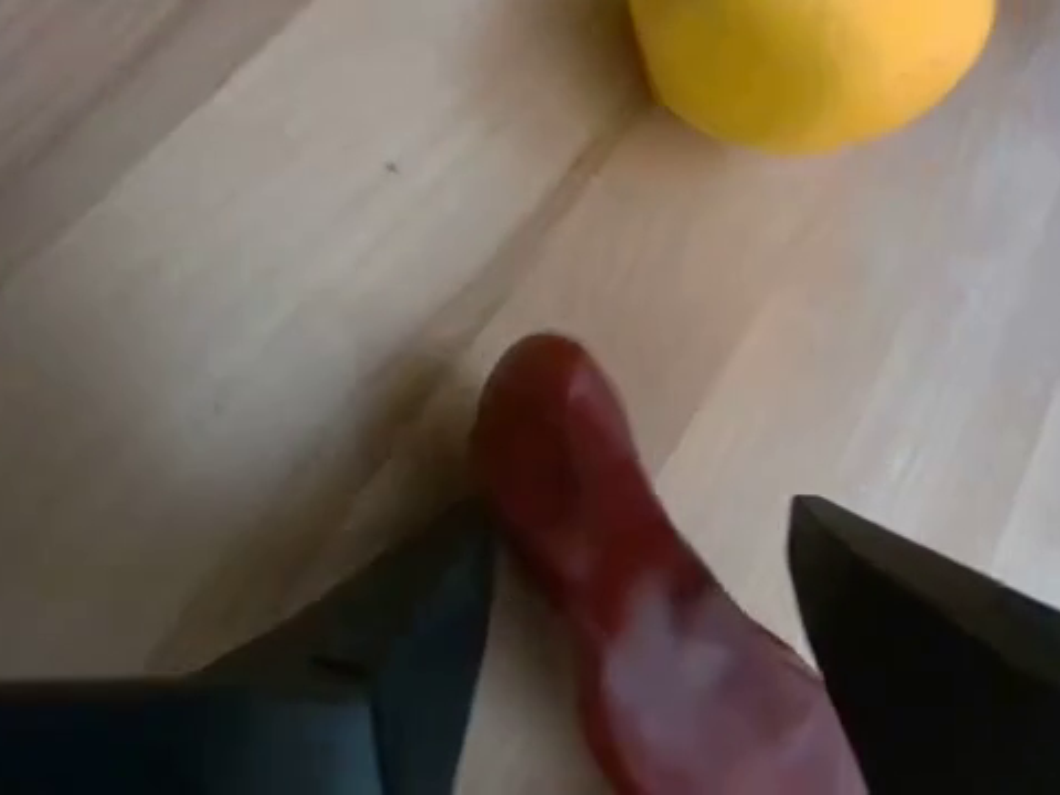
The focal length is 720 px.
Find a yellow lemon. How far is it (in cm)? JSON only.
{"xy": [796, 76], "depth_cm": 10.0}
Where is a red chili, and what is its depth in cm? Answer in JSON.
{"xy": [727, 709], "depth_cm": 10.5}
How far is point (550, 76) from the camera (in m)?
0.114
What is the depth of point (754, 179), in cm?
14.6
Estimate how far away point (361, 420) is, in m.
0.099
